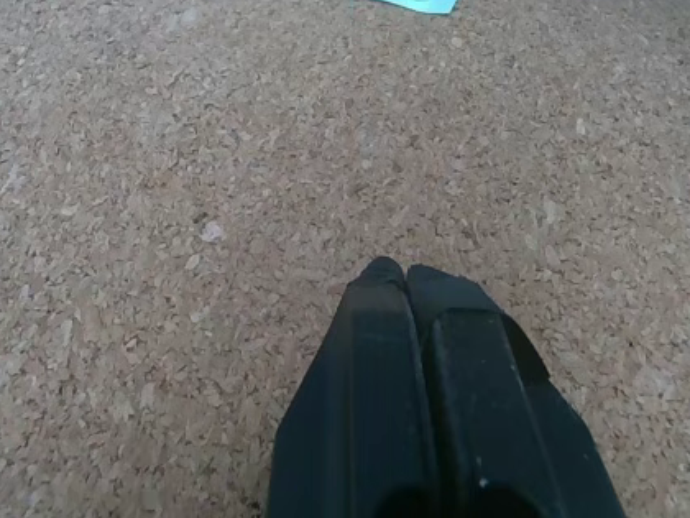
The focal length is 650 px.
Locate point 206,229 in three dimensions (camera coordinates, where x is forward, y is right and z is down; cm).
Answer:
(11.5, -2.5, -0.5)

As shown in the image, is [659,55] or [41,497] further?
[659,55]

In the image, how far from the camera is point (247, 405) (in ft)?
0.316

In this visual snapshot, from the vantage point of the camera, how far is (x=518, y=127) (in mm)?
131

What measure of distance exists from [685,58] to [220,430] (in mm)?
131

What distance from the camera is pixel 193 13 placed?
15.4 centimetres

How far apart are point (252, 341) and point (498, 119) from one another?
7.0cm

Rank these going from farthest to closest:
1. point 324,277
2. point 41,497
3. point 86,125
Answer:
1. point 86,125
2. point 324,277
3. point 41,497

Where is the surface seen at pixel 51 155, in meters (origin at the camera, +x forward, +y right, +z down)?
(0.126, -0.057, -0.020)

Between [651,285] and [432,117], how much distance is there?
5.3cm

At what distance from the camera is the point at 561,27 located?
0.153m

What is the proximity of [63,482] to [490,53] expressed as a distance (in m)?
0.120

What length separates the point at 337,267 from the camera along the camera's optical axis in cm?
11.1

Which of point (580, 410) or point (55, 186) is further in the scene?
point (55, 186)

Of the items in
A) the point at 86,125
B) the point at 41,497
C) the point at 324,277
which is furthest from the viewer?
the point at 86,125

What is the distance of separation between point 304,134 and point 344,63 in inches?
0.95

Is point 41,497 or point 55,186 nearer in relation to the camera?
point 41,497

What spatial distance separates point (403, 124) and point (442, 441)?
0.082 meters

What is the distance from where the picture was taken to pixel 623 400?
9.7 centimetres

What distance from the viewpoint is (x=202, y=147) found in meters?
0.127

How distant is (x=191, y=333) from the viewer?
4.06 inches

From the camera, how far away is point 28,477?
3.54 inches

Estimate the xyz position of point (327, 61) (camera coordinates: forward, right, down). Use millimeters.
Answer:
(143, -4, -44)
